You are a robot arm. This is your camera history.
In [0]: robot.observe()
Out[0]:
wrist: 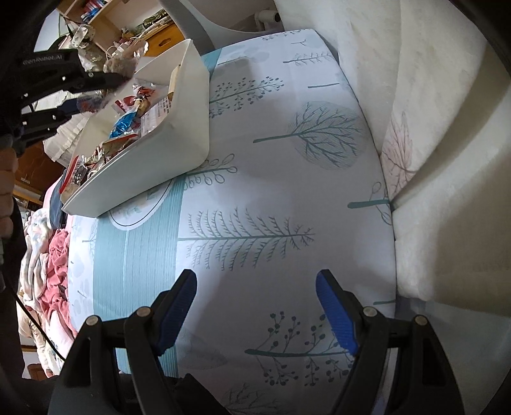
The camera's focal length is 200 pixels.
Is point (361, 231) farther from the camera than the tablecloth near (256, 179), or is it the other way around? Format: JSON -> {"value": "tablecloth near (256, 179)"}
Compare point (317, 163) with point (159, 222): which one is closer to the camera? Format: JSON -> {"value": "point (317, 163)"}
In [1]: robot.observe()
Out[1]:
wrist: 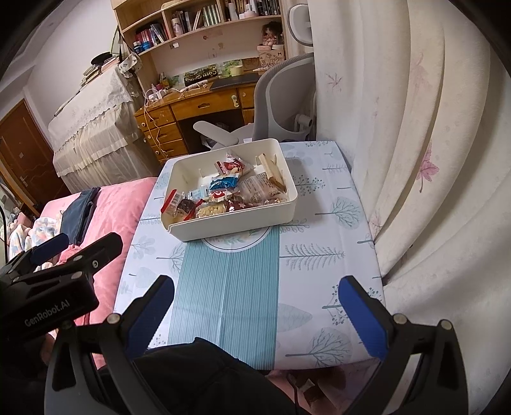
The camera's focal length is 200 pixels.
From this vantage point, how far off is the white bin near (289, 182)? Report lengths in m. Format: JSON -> {"value_m": 0.445}
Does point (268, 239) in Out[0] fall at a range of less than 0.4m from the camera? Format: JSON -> {"value": true}
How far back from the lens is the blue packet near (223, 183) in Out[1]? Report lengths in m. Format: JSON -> {"value_m": 0.487}
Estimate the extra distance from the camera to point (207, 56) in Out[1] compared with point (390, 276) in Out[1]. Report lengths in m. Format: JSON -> {"value_m": 0.822}
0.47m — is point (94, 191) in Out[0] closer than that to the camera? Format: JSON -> {"value": true}
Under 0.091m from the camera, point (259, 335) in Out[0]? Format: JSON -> {"value": false}
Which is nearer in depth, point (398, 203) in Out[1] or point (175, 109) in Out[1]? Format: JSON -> {"value": "point (398, 203) in Out[1]"}
